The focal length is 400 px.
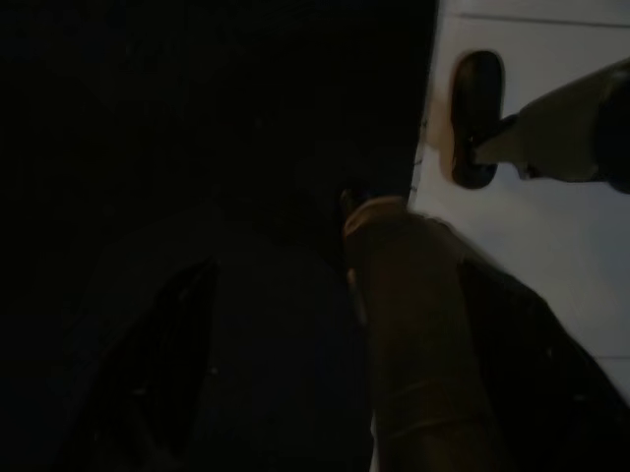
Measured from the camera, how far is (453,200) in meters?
0.585

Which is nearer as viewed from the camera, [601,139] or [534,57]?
[601,139]

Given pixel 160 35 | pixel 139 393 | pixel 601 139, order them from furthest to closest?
pixel 160 35
pixel 601 139
pixel 139 393

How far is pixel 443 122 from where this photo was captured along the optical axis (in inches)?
21.77

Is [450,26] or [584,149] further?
[450,26]

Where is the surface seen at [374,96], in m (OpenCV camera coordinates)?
(0.079, -0.191, 0.536)

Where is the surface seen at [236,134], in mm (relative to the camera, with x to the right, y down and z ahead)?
(-109, -141, 541)

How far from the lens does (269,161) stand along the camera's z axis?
1.820 ft

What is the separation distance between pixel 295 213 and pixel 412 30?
0.291 meters

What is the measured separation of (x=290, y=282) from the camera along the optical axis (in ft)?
1.994

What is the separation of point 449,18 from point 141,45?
401mm

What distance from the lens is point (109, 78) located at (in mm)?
516

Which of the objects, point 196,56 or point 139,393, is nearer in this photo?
point 139,393

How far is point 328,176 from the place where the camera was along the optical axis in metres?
0.563

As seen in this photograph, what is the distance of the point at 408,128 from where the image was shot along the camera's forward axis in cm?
55.2

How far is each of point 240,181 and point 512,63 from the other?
403 mm

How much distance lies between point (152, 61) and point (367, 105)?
0.289 m

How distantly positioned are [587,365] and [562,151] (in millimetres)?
270

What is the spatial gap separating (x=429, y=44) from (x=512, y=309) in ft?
1.731

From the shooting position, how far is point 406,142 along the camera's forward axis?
558mm

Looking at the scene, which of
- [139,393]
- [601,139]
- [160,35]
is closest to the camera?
[139,393]

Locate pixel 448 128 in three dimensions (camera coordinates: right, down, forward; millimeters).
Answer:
(186, -154, 557)

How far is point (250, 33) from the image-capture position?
1.652 ft
